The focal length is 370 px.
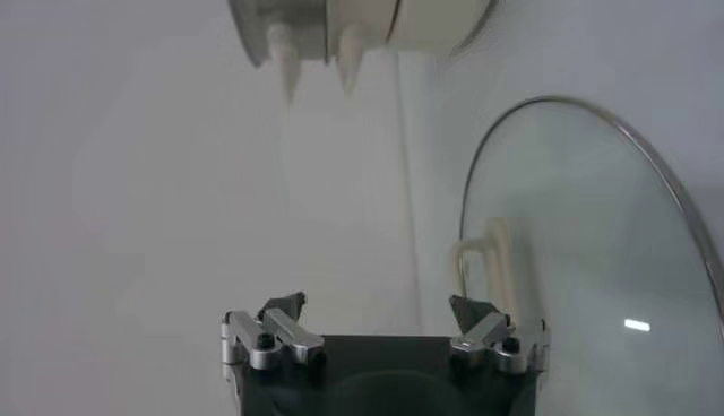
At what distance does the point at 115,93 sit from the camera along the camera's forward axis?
2.062 ft

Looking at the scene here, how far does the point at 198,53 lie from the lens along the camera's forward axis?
645mm

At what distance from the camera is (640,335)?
20.8cm

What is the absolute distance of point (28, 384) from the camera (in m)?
0.60

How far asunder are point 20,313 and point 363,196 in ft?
1.94

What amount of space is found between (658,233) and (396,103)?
0.52 meters

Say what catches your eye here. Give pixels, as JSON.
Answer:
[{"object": "handle", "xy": [481, 263]}]

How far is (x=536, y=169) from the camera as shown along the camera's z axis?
0.937 feet

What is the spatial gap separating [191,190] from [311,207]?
206 millimetres

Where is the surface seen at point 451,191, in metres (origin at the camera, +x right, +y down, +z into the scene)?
(0.109, -0.022, 0.460)

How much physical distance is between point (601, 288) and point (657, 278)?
0.136ft

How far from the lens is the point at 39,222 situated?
0.61m

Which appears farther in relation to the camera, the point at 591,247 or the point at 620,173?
the point at 591,247

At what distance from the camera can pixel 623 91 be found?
0.661ft

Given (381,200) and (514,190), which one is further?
(381,200)

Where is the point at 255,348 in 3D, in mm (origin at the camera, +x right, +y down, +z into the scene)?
(-43, 55, 147)

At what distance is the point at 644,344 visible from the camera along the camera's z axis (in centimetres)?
20.7

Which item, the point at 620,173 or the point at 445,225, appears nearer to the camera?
the point at 620,173
